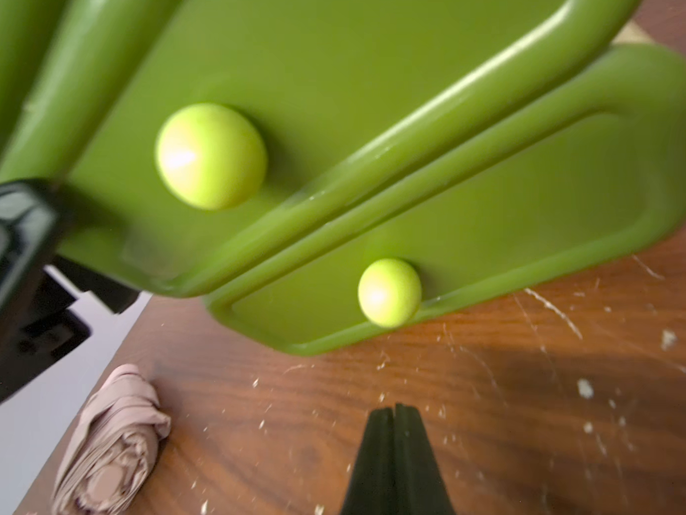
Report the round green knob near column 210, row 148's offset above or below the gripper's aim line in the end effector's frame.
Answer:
up: 7.1 centimetres
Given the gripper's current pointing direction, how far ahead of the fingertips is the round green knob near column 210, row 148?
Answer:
1.3 centimetres
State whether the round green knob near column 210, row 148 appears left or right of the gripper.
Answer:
left
